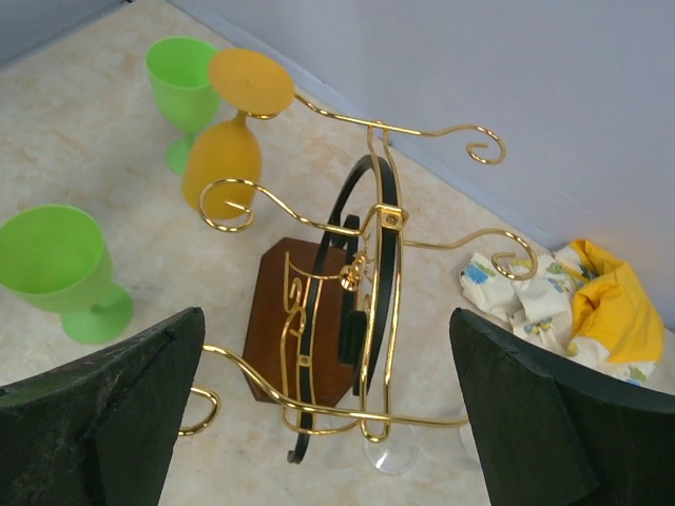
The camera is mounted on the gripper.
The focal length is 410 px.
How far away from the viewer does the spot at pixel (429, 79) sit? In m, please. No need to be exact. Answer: 0.62 m
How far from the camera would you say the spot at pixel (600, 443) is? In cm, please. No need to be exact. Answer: 7 cm
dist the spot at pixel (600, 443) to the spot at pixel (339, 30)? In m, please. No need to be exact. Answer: 0.69 m
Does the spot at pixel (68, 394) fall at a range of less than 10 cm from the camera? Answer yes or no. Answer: Yes
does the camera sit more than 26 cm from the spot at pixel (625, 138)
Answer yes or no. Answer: Yes
